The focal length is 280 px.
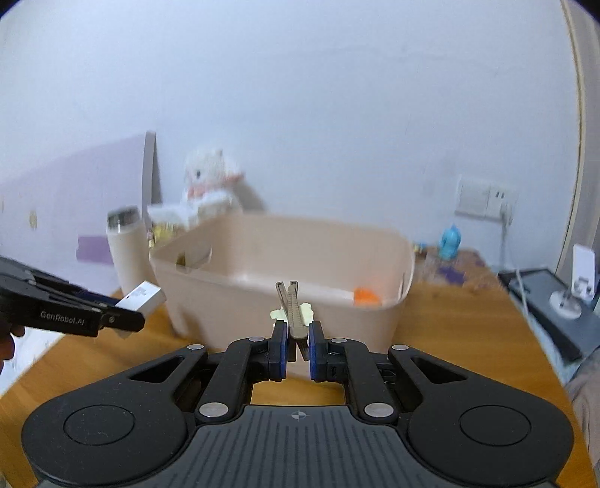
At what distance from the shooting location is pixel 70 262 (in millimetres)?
746

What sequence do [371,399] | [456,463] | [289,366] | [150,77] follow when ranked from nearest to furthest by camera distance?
[456,463], [371,399], [289,366], [150,77]

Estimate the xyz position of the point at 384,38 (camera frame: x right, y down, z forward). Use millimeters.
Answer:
(177, -480, 436)

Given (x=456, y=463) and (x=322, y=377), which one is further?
(x=322, y=377)

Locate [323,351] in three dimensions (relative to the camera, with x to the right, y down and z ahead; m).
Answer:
(0.008, 0.032, 0.099)

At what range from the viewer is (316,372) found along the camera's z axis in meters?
0.094

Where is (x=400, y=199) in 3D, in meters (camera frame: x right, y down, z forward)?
(0.222, -0.144, 0.595)

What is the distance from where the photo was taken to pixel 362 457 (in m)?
0.043

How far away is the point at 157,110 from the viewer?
23.23 inches

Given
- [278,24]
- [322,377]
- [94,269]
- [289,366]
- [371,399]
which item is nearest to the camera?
[371,399]

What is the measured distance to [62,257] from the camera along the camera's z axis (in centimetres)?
75.2

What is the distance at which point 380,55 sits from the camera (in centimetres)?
45.7

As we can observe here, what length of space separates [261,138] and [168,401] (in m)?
0.625

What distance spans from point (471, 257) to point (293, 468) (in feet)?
2.133

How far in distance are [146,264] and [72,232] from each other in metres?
0.644

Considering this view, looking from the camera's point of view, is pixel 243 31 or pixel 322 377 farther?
pixel 243 31

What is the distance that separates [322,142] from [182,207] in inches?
12.79

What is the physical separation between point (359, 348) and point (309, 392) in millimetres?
200

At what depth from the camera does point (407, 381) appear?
71mm

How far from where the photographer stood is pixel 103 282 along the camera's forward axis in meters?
0.731

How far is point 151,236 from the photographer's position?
0.520 metres

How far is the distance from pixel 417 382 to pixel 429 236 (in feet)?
2.040
